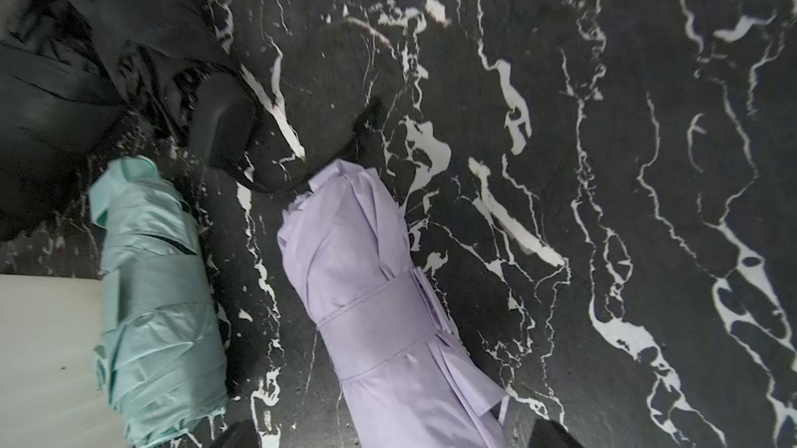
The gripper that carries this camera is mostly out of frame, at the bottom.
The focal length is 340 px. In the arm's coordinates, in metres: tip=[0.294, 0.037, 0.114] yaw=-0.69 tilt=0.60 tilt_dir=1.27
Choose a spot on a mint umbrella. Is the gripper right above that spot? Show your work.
Mint umbrella: pixel (157, 314)
Spot straight below the gripper: (429, 380)
Offset right in the image: about -0.153 m
Offset up in the image: about 0.020 m
Image right, in the arm's axes = (cos(yaw), sin(yaw)) = (cos(-0.69), sin(-0.69)) = (0.771, -0.637)
Image up, in the arm's axes = (-sin(yaw), cos(yaw)) = (0.637, 0.771)
Move = offset right * image right + offset up * image up = -0.153 * (0.771, -0.637) + 0.020 * (0.637, 0.771) = (-0.105, 0.113) m
Goal = tip + move = (0.294, 0.037) + (-0.105, 0.113) = (0.189, 0.150) m
Distance to move = sqrt((-0.105)^2 + 0.113^2) = 0.154 m
Lined up (within 0.02 m)? 0.154 >= 0.02, so no
